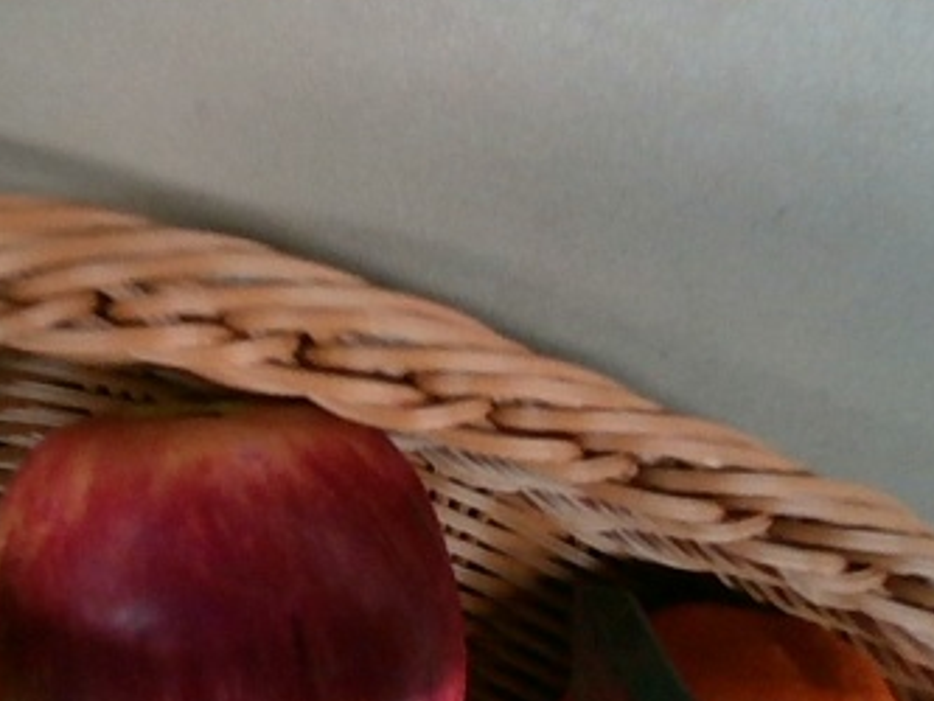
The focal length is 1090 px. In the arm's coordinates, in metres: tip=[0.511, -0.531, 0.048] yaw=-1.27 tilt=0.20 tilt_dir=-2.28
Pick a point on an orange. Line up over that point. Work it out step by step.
Orange: at (747, 663)
Spot straight below the gripper: (254, 650)
Offset right in the picture ≈ 0.084 m
Offset up in the picture ≈ -0.017 m
Picture right, in the arm's axes = (cos(yaw), sin(yaw)) = (cos(-1.27), sin(-1.27)) = (0.296, -0.955)
Picture up, in the arm's axes = (-sin(yaw), cos(yaw)) = (0.955, 0.296)
Move = offset right × picture right + offset up × picture up = 0.084 × (0.296, -0.955) + (-0.017) × (0.955, 0.296) = (0.009, -0.085) m
New position = tip + move = (0.511, -0.531) + (0.009, -0.085) = (0.520, -0.616) m
Distance to move = √(0.009² + (-0.085)²) = 0.085 m
Already lined up (within 0.02 m)? 0.085 ≥ 0.02, so no
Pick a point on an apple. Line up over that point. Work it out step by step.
Apple: at (222, 618)
Spot straight below the gripper: (254, 650)
Offset right in the picture ≈ -0.005 m
Offset up in the picture ≈ 0.022 m
Picture right, in the arm's axes = (cos(yaw), sin(yaw)) = (cos(-1.27), sin(-1.27)) = (0.296, -0.955)
Picture up, in the arm's axes = (-sin(yaw), cos(yaw)) = (0.955, 0.296)
Move = offset right × picture right + offset up × picture up = -0.005 × (0.296, -0.955) + 0.022 × (0.955, 0.296) = (0.020, 0.011) m
New position = tip + move = (0.511, -0.531) + (0.020, 0.011) = (0.531, -0.520) m
Distance to move = √(0.020² + 0.011²) = 0.023 m
Already lined up (within 0.02 m)? 0.023 ≥ 0.02, so no
